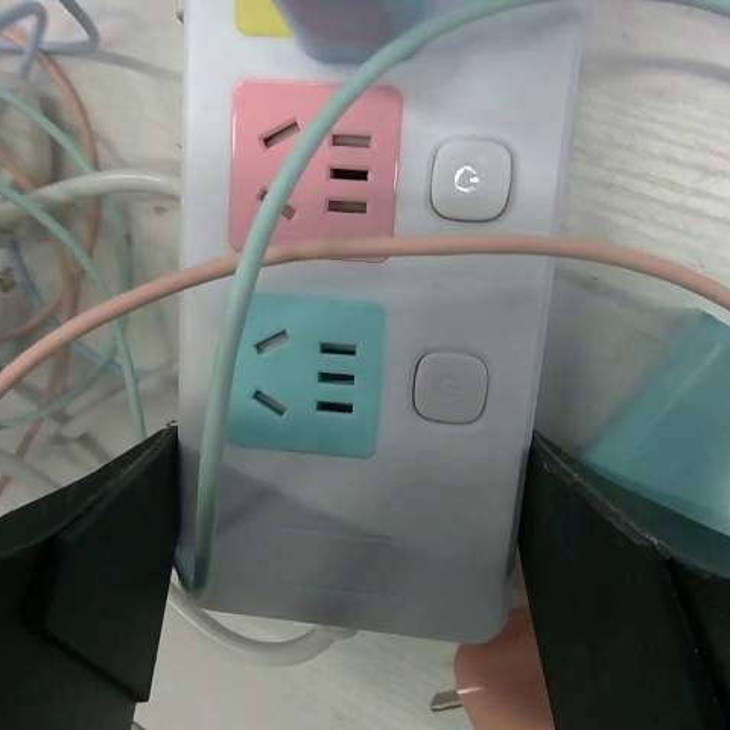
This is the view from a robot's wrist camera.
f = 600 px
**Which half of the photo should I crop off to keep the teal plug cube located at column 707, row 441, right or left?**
left

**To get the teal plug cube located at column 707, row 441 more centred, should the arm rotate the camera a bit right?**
yes

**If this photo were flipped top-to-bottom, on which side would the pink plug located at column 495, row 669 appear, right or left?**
right

